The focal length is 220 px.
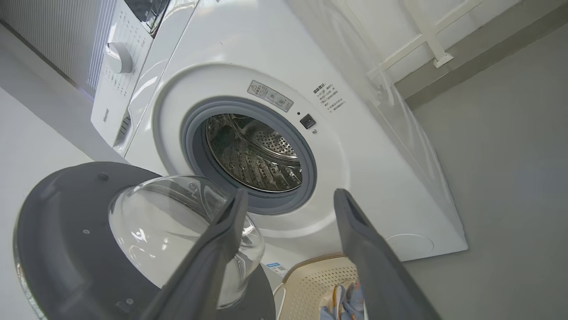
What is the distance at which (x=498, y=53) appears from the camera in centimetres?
80.2

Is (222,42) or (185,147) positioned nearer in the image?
(222,42)

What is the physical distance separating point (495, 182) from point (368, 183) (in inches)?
15.27

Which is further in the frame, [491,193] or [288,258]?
[288,258]

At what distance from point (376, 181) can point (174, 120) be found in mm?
428

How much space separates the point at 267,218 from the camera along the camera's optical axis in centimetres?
61.4

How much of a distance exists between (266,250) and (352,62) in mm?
581

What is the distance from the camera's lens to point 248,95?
0.388 metres

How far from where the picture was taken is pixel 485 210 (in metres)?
0.508

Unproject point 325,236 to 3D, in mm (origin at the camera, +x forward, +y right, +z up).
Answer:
(563, 105, -196)

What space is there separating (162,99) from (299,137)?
28.5 cm

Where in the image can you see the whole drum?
[253,151]

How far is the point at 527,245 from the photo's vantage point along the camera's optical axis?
1.330 feet

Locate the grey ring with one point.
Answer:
[193, 146]

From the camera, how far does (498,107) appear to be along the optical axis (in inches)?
26.83

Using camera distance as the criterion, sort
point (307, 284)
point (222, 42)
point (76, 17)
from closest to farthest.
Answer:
point (222, 42)
point (307, 284)
point (76, 17)

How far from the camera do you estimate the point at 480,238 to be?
0.478 metres

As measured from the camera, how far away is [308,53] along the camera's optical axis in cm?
30.2

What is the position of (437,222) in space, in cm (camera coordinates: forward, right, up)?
(43.2, 30.5, -12.3)
